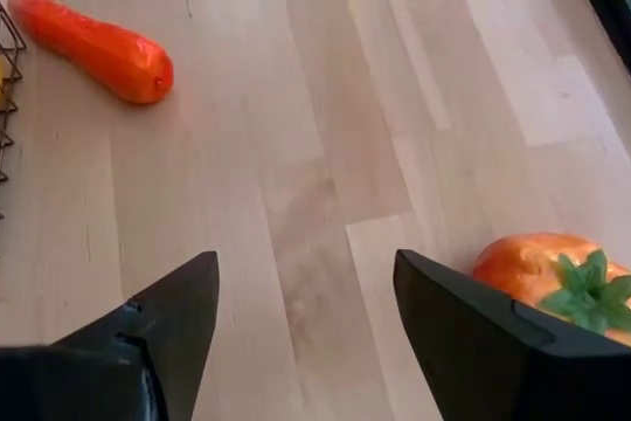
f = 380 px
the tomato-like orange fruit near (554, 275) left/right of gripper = right
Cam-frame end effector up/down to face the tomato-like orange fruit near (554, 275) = down
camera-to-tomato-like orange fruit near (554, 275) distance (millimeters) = 178
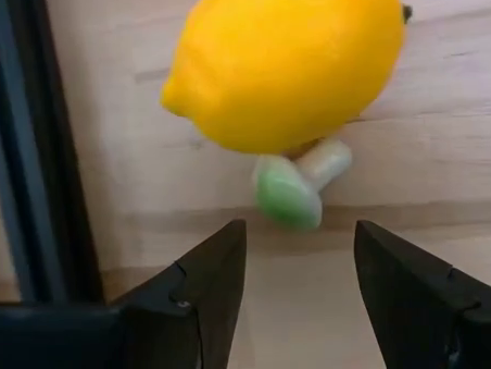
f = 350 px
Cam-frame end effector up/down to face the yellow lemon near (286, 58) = up
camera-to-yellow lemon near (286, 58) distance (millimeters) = 79
